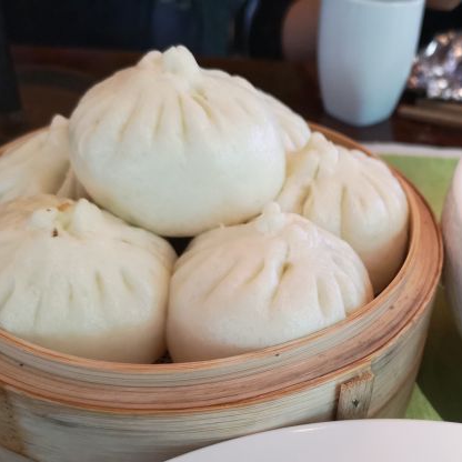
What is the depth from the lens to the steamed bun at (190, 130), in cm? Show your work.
Edges: (68, 140), (282, 140)
True size parallel to the image plane: about 7.8 cm
Size in the image = 282 - 68 = 214 px
Focal length: about 610 px
Distance = focal length * true size / size in the image = 610 * 7.8 / 214 = 22.2 cm
